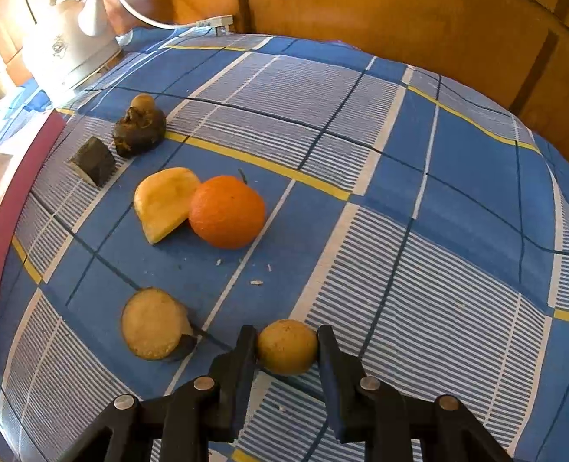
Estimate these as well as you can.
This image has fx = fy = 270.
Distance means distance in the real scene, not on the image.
distance between the spot at pixel [295, 205] and the spot at pixel [106, 152] ... 14.6 cm
dist the spot at pixel [243, 211] to the spot at pixel [336, 352] ... 7.5 cm
camera-to-spot at pixel [243, 211] distance ... 12.4 cm
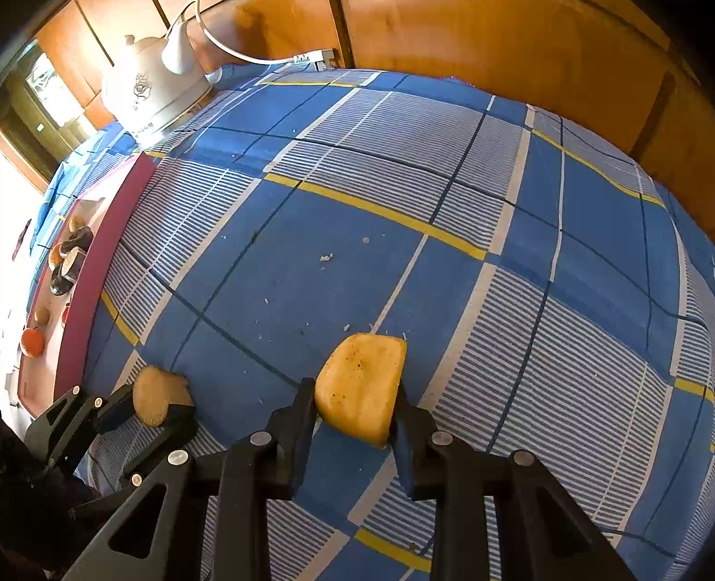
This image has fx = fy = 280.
distance between the spot at pixel [560, 162] and the spot at pixel [565, 259] ... 10.1 cm
dist the spot at pixel [326, 482] to the spot at pixel [302, 546] ... 4.0 cm
camera-to-spot at pixel [379, 111] distance ... 21.0 cm
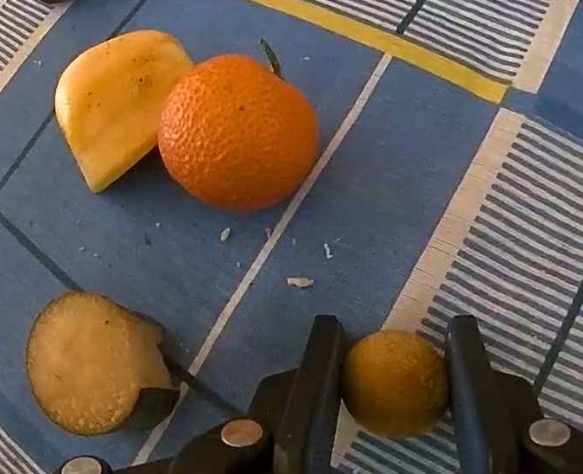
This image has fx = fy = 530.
distance between the spot at pixel [205, 322] and the spot at pixel [488, 232] ... 7.6 cm
dist the spot at pixel [377, 253] to the spot at pixel [278, 361] ... 3.6 cm
camera-to-spot at pixel [439, 41] distance ... 14.3 cm
